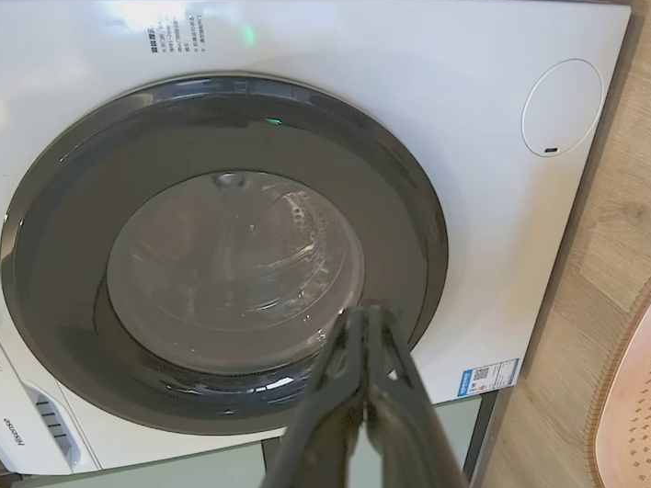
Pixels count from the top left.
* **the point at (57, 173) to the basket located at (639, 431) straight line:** 63.3 centimeters.
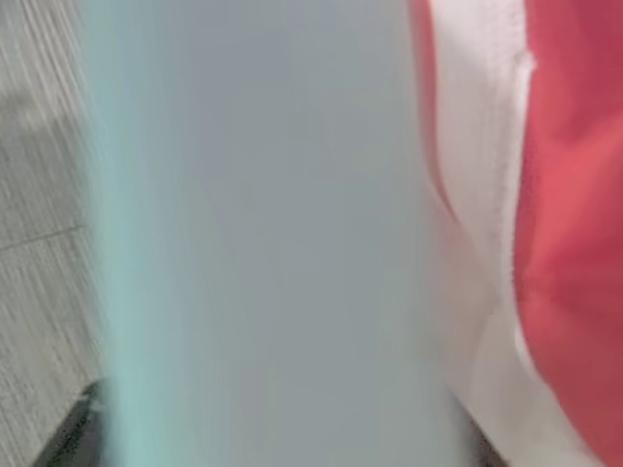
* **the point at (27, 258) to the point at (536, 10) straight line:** 14.0 centimeters.
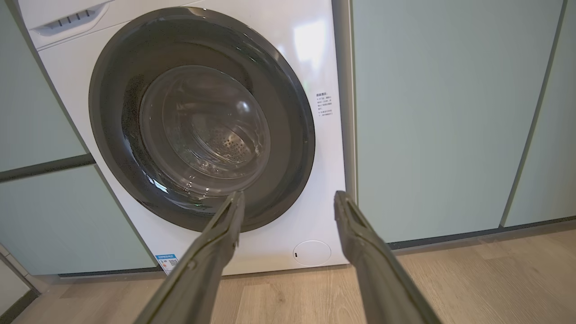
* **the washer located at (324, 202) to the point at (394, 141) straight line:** 22.7 centimeters.
